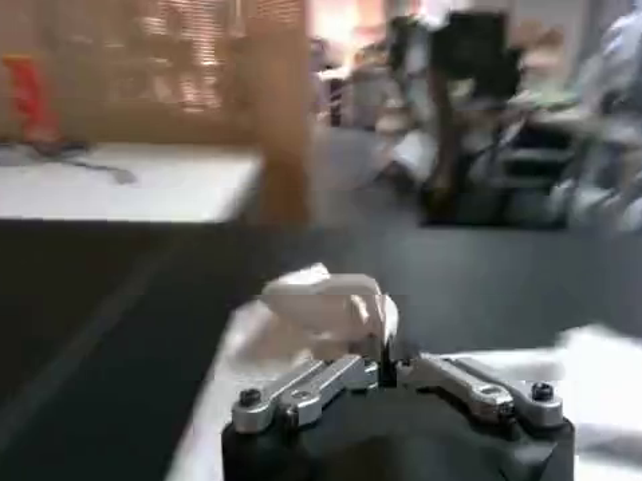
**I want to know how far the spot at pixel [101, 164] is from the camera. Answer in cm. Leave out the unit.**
104.7

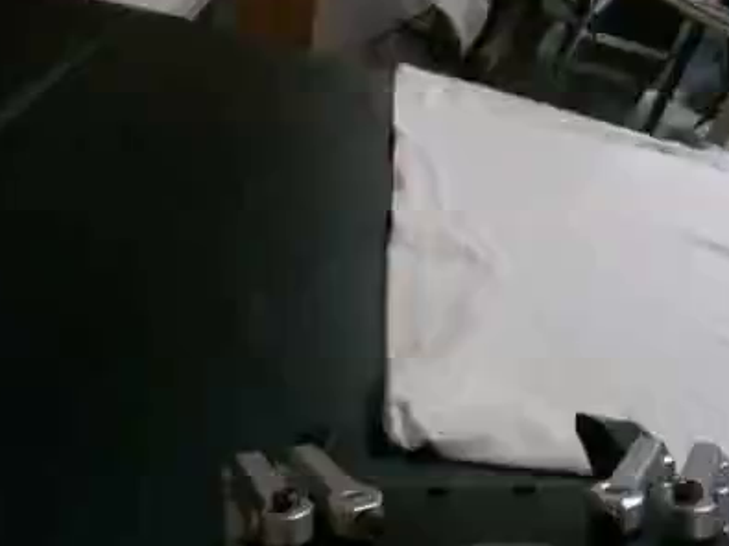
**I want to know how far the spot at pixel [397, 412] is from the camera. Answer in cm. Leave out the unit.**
27.4

